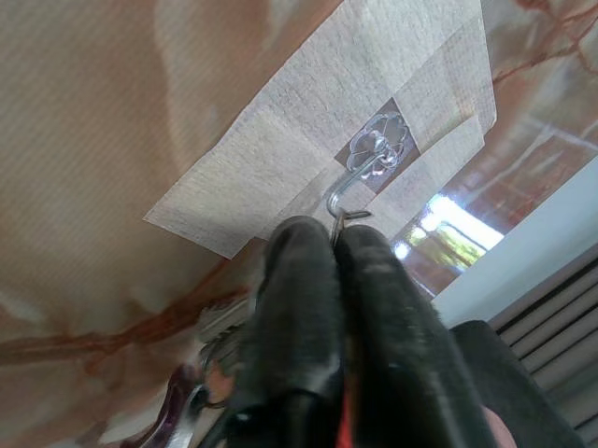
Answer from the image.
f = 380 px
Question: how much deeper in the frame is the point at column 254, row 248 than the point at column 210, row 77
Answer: By about 43 mm.

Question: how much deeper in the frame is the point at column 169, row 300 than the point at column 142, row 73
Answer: By about 47 mm.

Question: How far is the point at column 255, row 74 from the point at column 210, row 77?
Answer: Just about 10 mm.

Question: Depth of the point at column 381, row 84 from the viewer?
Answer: Roughly 99 mm from the viewpoint.

